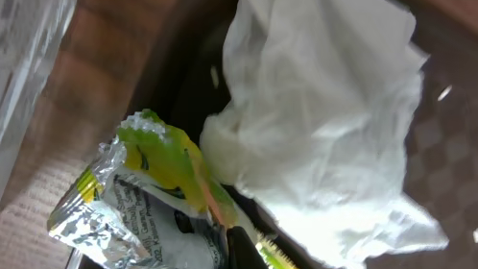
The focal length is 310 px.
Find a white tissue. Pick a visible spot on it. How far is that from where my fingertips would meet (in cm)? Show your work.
Where the fingertips would meet: at (217, 242), depth: about 9.5 cm
White tissue: at (302, 140), depth: about 9.9 cm
Forward = object depth - fingertip depth = 9.9 - 9.5 = 0.4 cm
Right of the fingertips: about 2.7 cm
Down from the fingertips: about -3.1 cm
Distance = sqrt(forward^2 + right^2 + down^2) = sqrt(0.4^2 + 2.7^2 + (-3.1)^2) = 4.1 cm
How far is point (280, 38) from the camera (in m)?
0.095
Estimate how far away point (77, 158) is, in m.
0.117
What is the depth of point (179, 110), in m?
0.120
